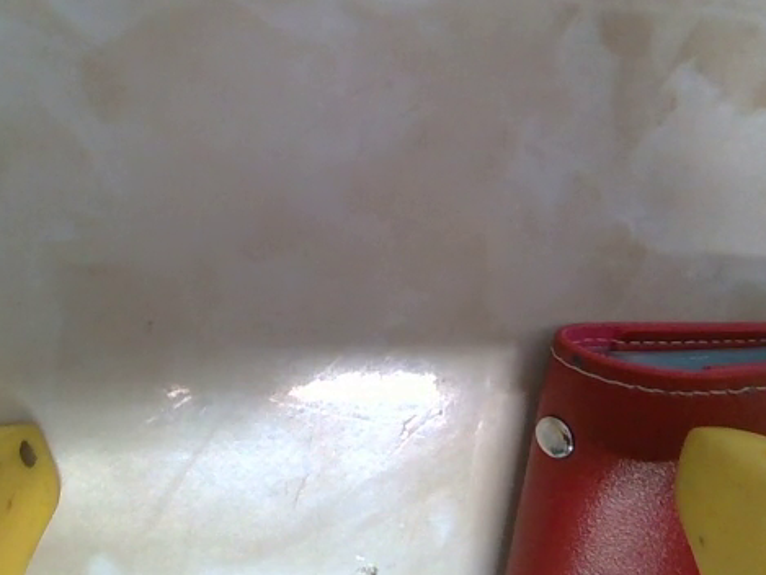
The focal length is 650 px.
**so is the holder @ (603, 494) left of the tool tip or what**
No.

**In the gripper's camera frame: up or down to point at the holder @ (603, 494)?**
Down.

